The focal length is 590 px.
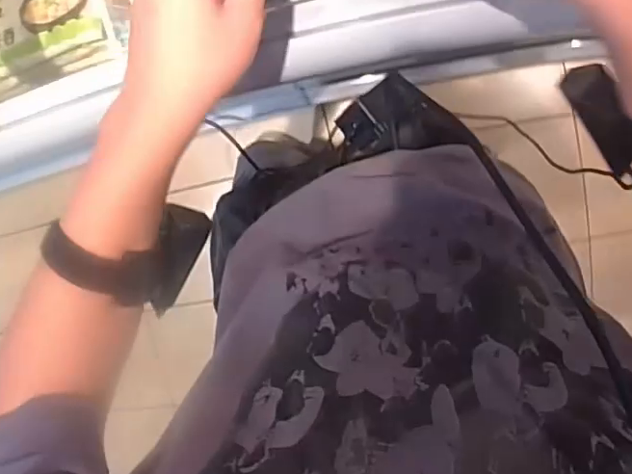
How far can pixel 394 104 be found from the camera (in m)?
0.67

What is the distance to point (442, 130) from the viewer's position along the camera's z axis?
0.64 meters

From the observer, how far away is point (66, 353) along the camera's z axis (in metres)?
0.32

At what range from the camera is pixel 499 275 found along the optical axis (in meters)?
0.38

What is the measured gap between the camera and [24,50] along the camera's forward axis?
2.176 ft

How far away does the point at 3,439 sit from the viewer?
0.977 feet

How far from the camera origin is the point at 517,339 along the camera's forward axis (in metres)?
0.30

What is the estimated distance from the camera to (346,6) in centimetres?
41.7

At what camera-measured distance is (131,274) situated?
340mm
